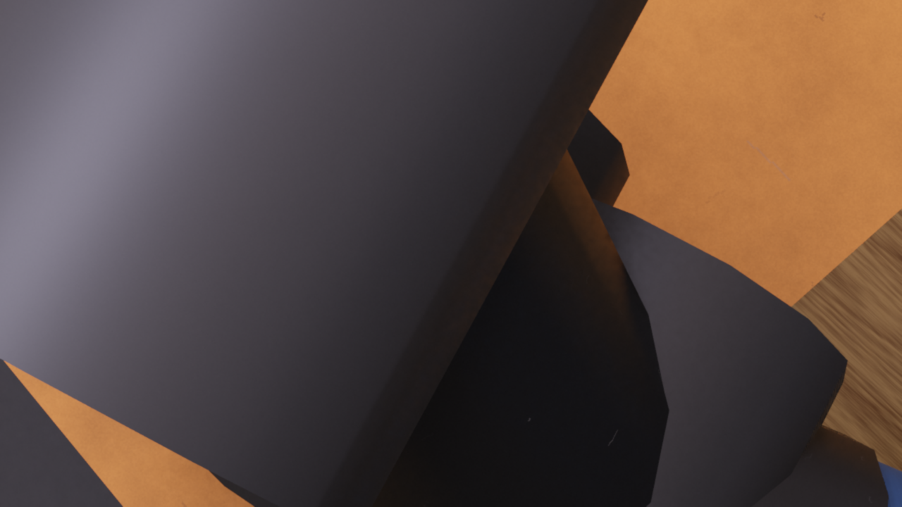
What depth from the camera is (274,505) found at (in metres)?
0.473

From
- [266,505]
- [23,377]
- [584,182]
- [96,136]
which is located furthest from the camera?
[23,377]

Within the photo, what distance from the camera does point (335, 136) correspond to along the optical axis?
199mm

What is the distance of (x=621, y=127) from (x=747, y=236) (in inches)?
2.24

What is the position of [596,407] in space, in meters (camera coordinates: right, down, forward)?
(0.028, 0.029, 0.293)

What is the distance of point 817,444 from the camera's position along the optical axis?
1.195 ft

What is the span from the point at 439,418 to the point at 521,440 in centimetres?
2.2

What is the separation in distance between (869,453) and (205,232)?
229mm

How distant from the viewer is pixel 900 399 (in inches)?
55.97

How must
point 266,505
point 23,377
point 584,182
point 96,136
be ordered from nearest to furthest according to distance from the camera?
point 96,136 < point 584,182 < point 266,505 < point 23,377

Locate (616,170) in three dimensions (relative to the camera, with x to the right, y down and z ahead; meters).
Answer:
(0.043, -0.021, 0.395)

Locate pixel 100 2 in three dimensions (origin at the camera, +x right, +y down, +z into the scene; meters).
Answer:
(-0.044, -0.032, 0.194)

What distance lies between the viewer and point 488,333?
0.258 metres

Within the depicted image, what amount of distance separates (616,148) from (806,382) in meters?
0.079

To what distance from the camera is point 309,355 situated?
0.202 metres

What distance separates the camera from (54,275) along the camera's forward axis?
0.187m

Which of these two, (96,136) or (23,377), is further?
(23,377)

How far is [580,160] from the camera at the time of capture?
37.8 cm

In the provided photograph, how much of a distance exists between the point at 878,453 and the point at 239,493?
1.049 m

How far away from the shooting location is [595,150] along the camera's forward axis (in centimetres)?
38.1

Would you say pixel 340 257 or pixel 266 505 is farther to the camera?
pixel 266 505

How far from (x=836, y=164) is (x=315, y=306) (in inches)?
14.29

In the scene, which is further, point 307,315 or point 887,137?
point 887,137
